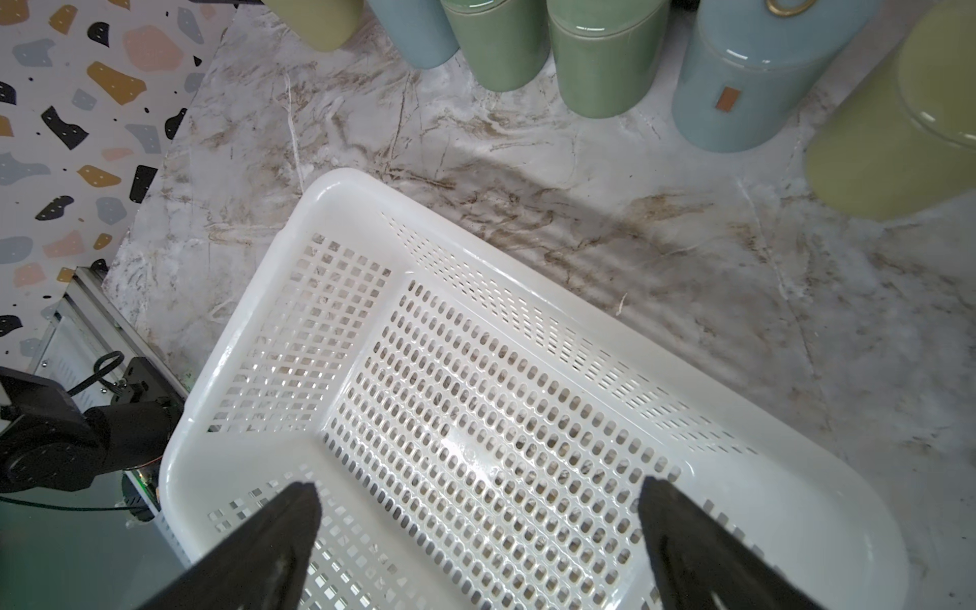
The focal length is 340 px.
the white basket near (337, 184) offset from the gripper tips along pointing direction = 18.0cm
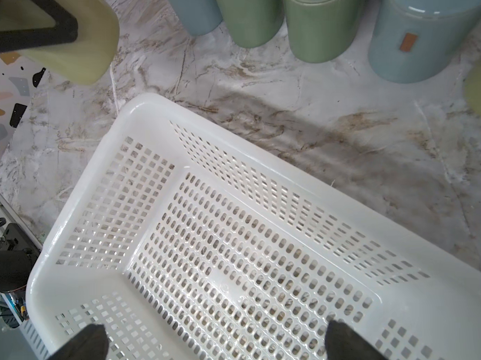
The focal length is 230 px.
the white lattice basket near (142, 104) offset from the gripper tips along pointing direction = 20.1cm
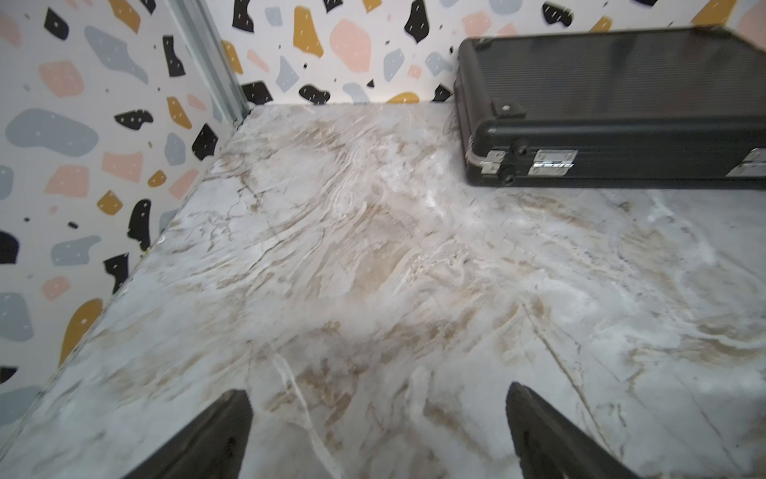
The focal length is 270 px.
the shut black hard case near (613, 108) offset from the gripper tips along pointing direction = 19.0cm
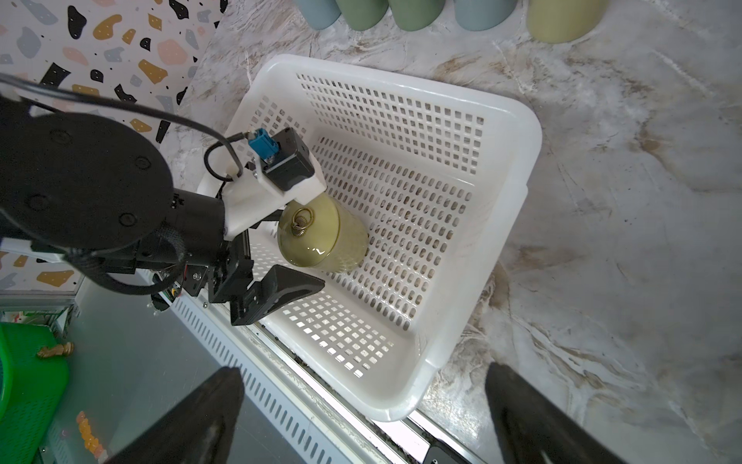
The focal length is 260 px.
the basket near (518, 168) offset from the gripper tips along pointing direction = 13.5cm
